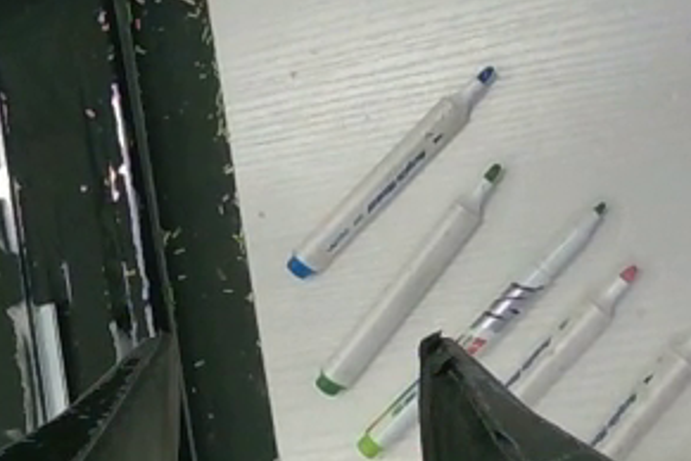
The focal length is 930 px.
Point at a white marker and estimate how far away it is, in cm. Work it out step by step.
Pixel: (461, 219)
Edges: (325, 391), (502, 170)
Apparent size = sqrt((502 - 325)^2 + (391 - 170)^2) = 283 px
Actual size: about 11.1 cm
Depth = focal length * actual size / apparent size = 930 * 11.1 / 283 = 36.5 cm
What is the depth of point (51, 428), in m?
0.10
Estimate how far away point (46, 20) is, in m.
0.42
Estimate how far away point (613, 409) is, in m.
0.34
